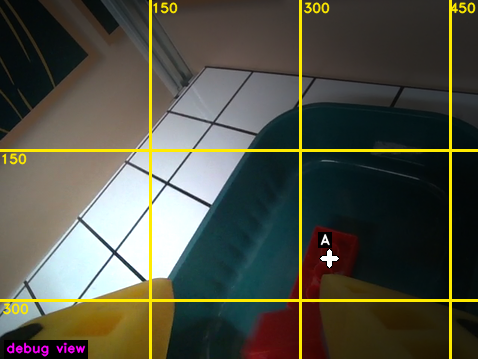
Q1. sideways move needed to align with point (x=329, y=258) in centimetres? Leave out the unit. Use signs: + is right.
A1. 6.2

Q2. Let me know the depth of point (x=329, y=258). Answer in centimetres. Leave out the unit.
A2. 20.9

